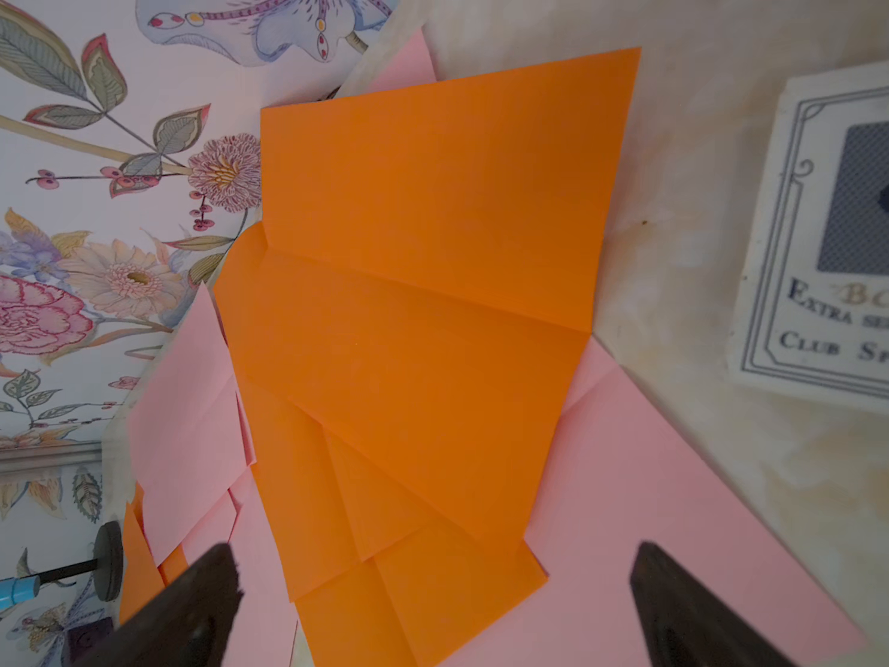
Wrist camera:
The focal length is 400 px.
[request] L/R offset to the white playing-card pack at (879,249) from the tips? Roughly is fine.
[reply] Right: 12cm
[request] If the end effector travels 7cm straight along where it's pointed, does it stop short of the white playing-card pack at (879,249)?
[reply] Nope
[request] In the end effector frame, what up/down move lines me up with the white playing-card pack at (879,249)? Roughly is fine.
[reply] Up: 6cm
